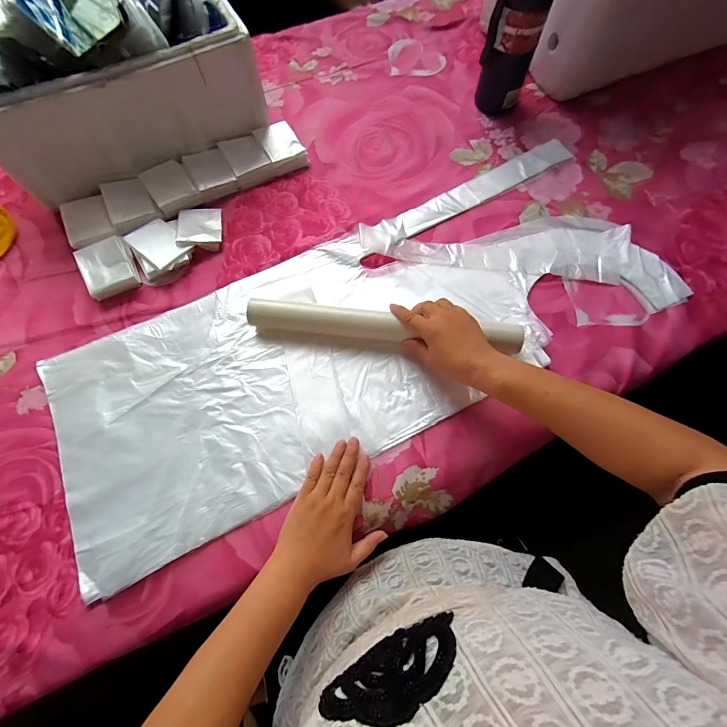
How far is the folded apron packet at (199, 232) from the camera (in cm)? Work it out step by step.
Opposite edges: (176, 230), (222, 230)
True span: about 7.3 cm
Span in pixels = 222 - 176 = 46 px
Focal length: about 350 px
Distance = focal length * true span / span in pixels = 350 * 7.3 / 46 = 55.5 cm
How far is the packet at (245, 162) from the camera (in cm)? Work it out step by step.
Opposite edges: (236, 138), (261, 184)
True span: about 9.0 cm
Span in pixels = sqrt((261 - 236)^2 + (184 - 138)^2) = 52 px
Distance = focal length * true span / span in pixels = 350 * 9.0 / 52 = 60.6 cm
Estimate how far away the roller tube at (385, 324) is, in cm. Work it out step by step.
Opposite edges: (245, 313), (523, 341)
True span: about 36.6 cm
Span in pixels = sqrt((523 - 245)^2 + (341 - 313)^2) = 279 px
Distance = focal length * true span / span in pixels = 350 * 36.6 / 279 = 45.9 cm
